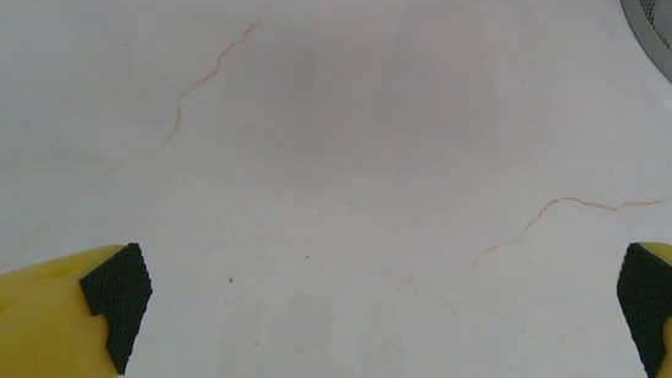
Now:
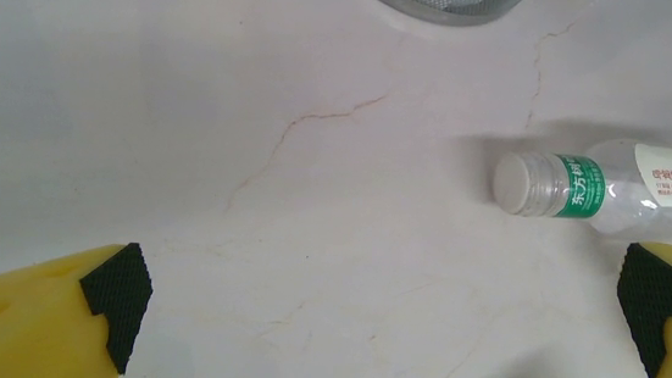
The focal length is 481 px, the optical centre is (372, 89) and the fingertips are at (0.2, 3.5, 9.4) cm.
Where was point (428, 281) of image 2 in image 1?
out of view
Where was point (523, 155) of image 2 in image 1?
out of view
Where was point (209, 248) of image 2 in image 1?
[446, 301]
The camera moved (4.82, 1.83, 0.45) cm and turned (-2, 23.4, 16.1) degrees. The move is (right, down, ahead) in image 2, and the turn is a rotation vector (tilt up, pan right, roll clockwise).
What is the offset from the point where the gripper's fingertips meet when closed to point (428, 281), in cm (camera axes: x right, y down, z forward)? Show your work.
In image 1: out of view, so can't triangulate
Estimated depth: about 27.7 cm
Right of the camera = (x - centre x) * depth / focal length = (428 - 372) * 27.7 / 481 = 3.2 cm
Down from the camera = (y - centre y) * depth / focal length = (281 - 89) * 27.7 / 481 = 11.1 cm
From the fingertips = (right, down, depth) - fingertips = (3.2, 11.1, 27.7) - (0.2, 3.5, 9.4) = (3.0, 7.6, 18.3) cm
If I closed now, would that point be between the fingertips? no
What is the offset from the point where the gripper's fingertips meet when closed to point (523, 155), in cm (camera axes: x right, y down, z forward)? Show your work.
In image 1: out of view, so can't triangulate
Estimated depth: about 29.6 cm
Right of the camera = (x - centre x) * depth / focal length = (523 - 372) * 29.6 / 481 = 9.3 cm
Down from the camera = (y - centre y) * depth / focal length = (155 - 89) * 29.6 / 481 = 4.1 cm
From the fingertips = (right, down, depth) - fingertips = (9.3, 4.1, 29.6) - (0.2, 3.5, 9.4) = (9.1, 0.6, 20.2) cm
If I closed now, would that point be between the fingertips? no
